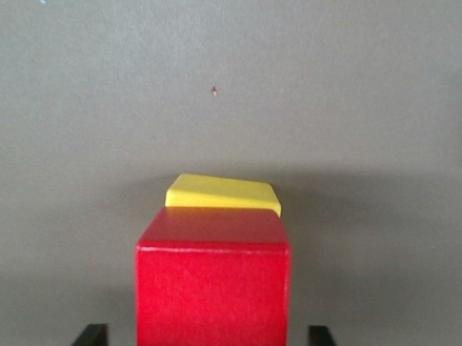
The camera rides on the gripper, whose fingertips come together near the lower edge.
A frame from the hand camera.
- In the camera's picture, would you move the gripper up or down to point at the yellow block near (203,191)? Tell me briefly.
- Up, in the camera frame.
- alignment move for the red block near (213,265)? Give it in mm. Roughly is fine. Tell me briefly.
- The offset is 4 mm right and 40 mm up.
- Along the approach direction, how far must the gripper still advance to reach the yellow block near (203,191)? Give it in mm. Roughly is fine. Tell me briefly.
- The yellow block near (203,191) is 29 mm ahead.
